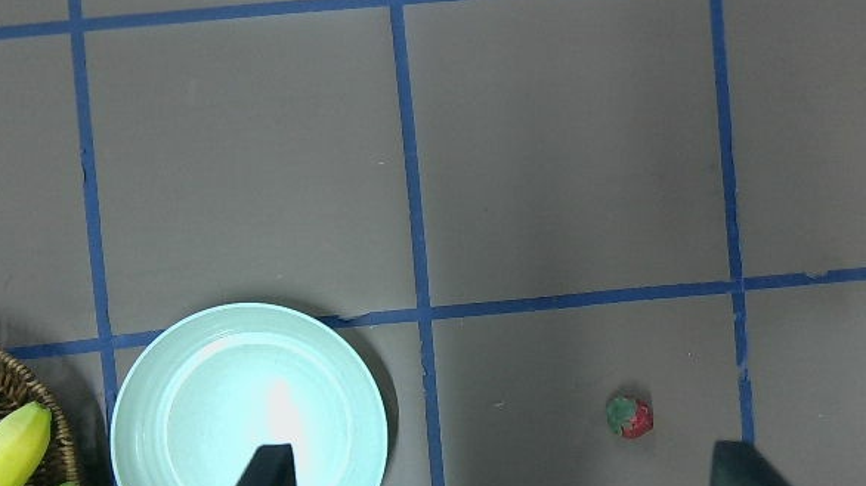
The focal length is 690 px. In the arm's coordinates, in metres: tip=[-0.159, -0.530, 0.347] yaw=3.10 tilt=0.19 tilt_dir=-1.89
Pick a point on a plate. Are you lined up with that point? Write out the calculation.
Plate: pixel (238, 378)
Going straight down, the gripper lands at: (454, 333)
Offset right in the image: about -0.159 m
Offset up in the image: about -0.031 m
Image right, in the arm's axes = (cos(yaw), sin(yaw)) = (cos(3.10), sin(3.10)) = (-0.999, 0.042)
Image up, in the arm's axes = (-sin(yaw), cos(yaw)) = (-0.042, -0.999)
Move = offset right * image right + offset up * image up = -0.159 * (-0.999, 0.042) + (-0.031) * (-0.042, -0.999) = (0.160, 0.024) m
New position = tip + move = (-0.159, -0.530) + (0.160, 0.024) = (0.001, -0.506) m
Distance to move = sqrt(0.160^2 + 0.024^2) = 0.162 m
Lined up (within 0.02 m)? 0.162 >= 0.02, so no
